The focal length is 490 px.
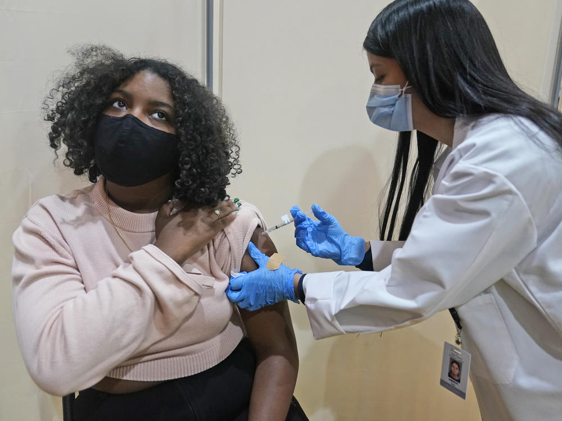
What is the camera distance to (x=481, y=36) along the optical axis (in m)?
1.22

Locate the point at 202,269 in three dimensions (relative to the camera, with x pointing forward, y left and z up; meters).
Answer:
(1.39, 0.22, -0.17)

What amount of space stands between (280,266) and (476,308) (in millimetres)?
538

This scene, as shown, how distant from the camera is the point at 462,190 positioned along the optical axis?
1.11 meters

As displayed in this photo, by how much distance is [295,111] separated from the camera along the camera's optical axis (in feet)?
6.24

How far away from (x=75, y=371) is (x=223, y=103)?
111cm

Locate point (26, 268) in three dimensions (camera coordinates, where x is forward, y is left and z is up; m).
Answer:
(1.17, 0.61, -0.14)

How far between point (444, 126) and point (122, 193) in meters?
0.90

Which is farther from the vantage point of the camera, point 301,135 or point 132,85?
point 301,135

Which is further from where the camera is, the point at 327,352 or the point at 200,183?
the point at 327,352

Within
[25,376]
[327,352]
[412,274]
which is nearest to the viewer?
[412,274]

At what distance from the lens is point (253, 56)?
72.0 inches

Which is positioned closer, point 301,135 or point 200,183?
point 200,183

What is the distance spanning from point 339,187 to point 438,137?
667 mm

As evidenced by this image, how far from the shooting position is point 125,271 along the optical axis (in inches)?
45.7

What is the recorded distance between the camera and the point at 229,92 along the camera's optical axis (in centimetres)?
184

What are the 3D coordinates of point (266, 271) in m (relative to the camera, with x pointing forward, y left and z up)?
(1.40, 0.04, -0.17)

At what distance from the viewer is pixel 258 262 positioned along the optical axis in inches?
58.1

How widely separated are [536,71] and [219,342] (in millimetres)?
1747

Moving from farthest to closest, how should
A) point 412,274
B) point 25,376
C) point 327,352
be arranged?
point 327,352
point 25,376
point 412,274

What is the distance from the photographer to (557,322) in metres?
1.13

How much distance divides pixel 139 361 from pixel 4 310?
713 millimetres

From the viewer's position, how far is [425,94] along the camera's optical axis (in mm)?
1237
